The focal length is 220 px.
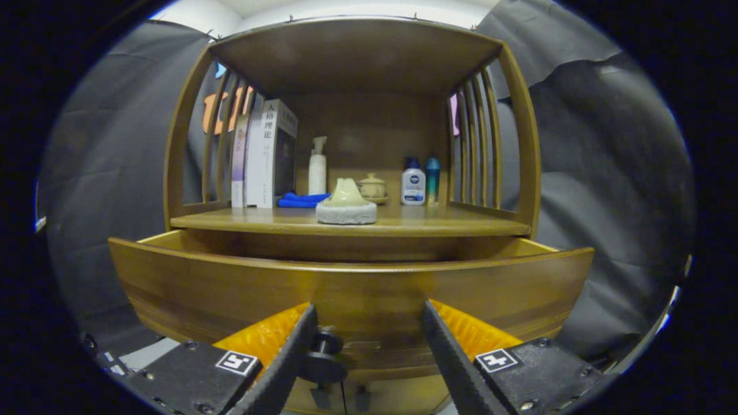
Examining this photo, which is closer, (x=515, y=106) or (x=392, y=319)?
(x=392, y=319)

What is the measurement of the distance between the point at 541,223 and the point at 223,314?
998mm

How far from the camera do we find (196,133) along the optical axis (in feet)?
2.794

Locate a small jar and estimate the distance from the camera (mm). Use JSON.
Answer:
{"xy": [372, 187], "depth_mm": 511}

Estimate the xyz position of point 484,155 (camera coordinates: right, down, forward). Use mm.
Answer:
(226, -121, 386)

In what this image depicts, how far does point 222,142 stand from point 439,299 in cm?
48.7

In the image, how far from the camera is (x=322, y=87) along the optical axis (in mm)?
517

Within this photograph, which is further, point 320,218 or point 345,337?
point 320,218

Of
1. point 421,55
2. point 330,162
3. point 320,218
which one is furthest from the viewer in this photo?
point 330,162

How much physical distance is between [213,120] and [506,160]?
103.8 centimetres

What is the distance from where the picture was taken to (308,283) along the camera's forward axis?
0.443 feet

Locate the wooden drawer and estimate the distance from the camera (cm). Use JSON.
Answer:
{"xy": [349, 291], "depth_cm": 13.6}

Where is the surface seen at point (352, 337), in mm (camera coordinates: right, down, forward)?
(-12, 111, 139)

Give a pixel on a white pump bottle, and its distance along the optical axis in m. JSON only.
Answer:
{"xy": [317, 167], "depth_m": 0.533}

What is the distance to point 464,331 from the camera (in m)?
0.094

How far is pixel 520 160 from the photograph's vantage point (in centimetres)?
27.7

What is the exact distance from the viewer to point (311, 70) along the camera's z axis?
0.420 metres

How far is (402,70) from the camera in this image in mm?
424

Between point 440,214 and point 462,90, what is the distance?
0.376 metres

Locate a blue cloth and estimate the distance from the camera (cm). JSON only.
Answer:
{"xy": [300, 200], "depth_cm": 44.2}

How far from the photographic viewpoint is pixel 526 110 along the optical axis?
241 millimetres
